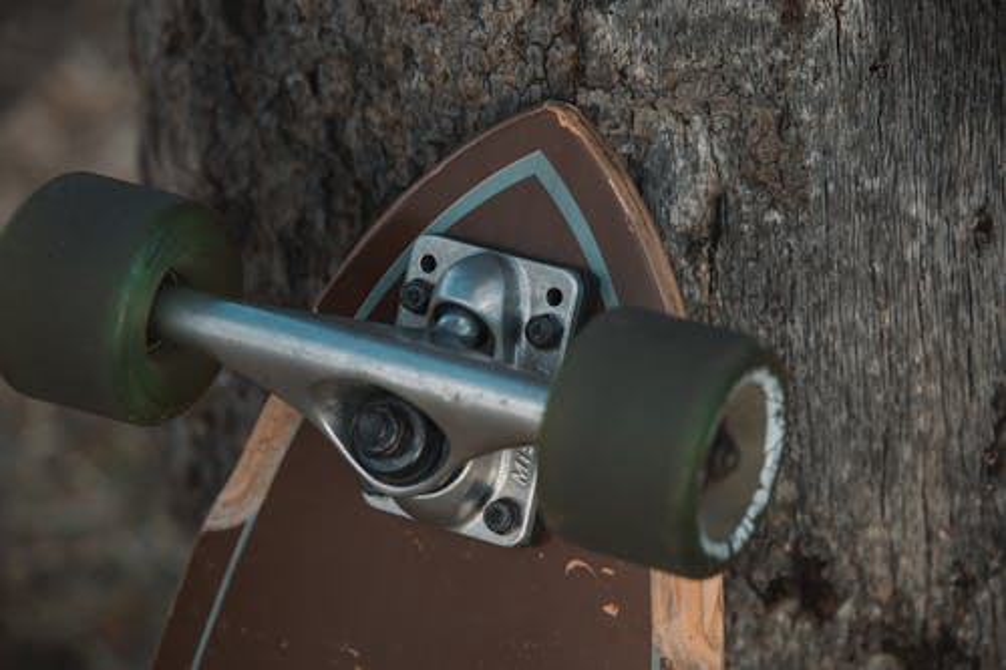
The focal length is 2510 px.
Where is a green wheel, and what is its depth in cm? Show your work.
Pixel: (660, 441)
Edge pixels: (640, 562), (683, 320)
Apparent size = √((683 − 640)² + (562 − 320)²) = 246 px
Actual size ≈ 6.4 cm
Depth = focal length × actual size ÷ apparent size = 2510 × 6.4 ÷ 246 = 65.3 cm
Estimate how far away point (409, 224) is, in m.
0.786
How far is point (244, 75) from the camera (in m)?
0.868
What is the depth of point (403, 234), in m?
0.788
